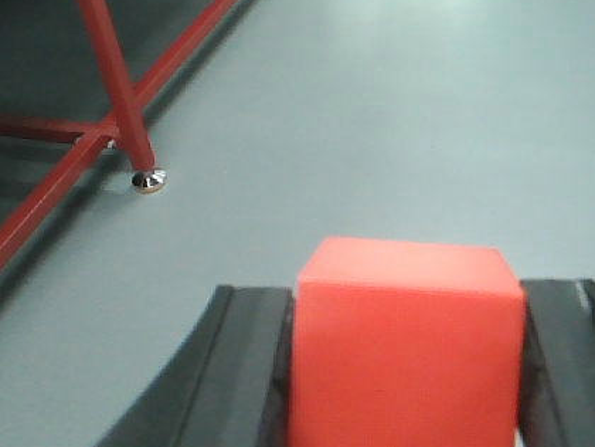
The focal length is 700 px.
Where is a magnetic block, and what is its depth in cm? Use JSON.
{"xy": [407, 328], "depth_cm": 9.9}
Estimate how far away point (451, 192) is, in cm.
162.8
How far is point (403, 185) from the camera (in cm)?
165.1
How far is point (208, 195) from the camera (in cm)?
164.2
